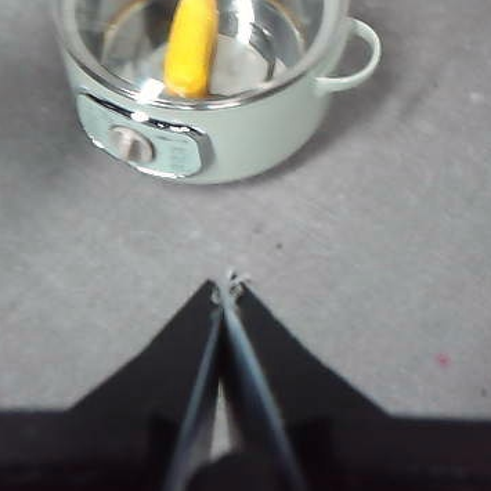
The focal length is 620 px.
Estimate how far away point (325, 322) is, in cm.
51.1
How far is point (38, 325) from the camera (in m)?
0.509
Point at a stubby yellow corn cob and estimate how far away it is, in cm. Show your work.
Pixel: (186, 64)
Edges: (168, 41), (213, 48)
Span in the image = √((213 − 168)² + (48 − 41)²) = 46 px
Physical span ≈ 4.0 cm
Distance from the camera = focal length × physical span / span in the image = 620 × 4.0 / 46 = 53.9 cm
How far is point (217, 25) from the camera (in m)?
0.570
